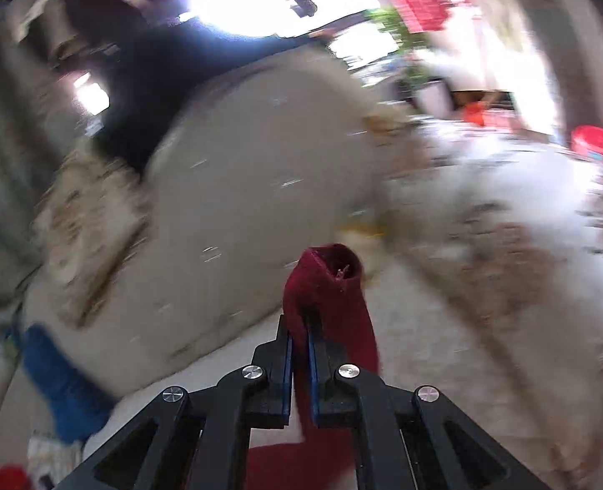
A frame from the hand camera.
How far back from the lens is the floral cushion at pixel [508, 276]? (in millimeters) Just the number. 179
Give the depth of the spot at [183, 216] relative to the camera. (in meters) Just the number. 0.374
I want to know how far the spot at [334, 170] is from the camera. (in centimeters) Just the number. 37.4
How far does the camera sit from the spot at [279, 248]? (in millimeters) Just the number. 403
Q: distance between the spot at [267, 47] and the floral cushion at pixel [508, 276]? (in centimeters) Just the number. 54.1
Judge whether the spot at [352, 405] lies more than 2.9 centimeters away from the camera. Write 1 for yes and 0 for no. 1
